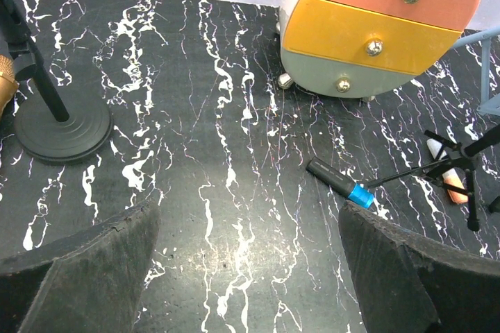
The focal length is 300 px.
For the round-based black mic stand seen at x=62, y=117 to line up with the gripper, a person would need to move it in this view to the right.
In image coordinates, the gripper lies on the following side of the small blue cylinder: left.
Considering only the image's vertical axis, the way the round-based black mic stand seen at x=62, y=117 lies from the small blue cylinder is up.
